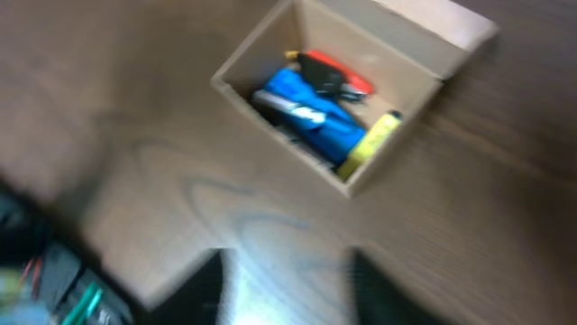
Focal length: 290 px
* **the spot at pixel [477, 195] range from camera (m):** 0.334
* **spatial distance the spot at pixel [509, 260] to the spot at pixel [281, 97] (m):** 0.321
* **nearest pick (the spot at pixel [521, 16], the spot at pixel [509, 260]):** spot at pixel [509, 260]
